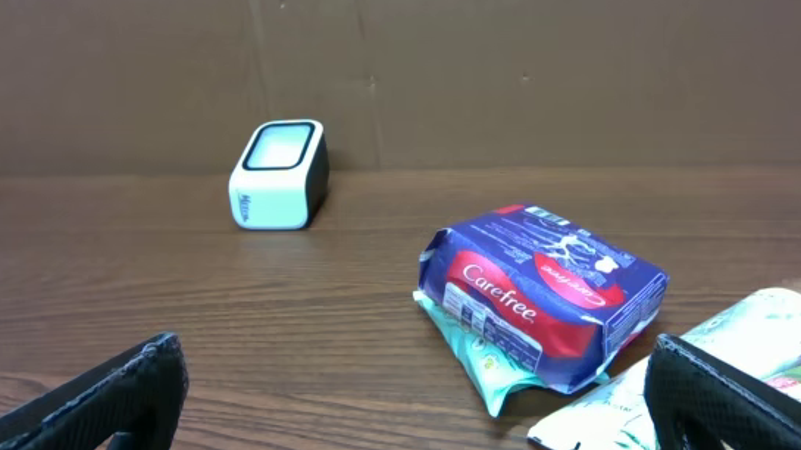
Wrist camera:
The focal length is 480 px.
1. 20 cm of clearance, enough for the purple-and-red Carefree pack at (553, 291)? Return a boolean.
True
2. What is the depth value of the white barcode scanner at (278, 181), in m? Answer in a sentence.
The distance from the camera to the white barcode scanner at (278, 181) is 0.510 m.
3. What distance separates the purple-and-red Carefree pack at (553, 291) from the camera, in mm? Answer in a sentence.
The purple-and-red Carefree pack at (553, 291) lies at roughly 271 mm from the camera.
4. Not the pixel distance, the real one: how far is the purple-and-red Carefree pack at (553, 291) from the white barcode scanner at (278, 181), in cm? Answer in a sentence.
The Euclidean distance from the purple-and-red Carefree pack at (553, 291) to the white barcode scanner at (278, 181) measures 33.4 cm.
